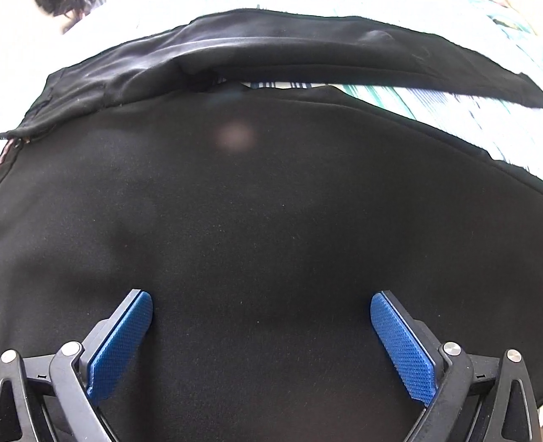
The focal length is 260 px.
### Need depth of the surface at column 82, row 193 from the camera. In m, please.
0.130 m.

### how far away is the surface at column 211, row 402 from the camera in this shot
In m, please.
The depth is 0.086 m.

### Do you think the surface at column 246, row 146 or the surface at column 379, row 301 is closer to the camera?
I'd say the surface at column 379, row 301.

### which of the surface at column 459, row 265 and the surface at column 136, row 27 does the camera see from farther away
the surface at column 136, row 27

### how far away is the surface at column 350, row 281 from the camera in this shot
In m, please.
Maybe 0.112 m.

